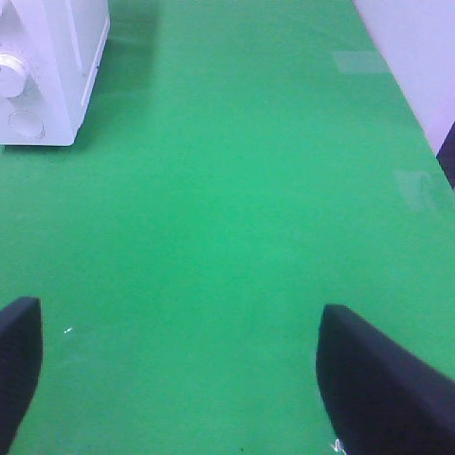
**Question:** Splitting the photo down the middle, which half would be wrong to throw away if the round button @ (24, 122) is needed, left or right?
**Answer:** left

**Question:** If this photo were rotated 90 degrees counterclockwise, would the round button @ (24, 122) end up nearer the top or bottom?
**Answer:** bottom

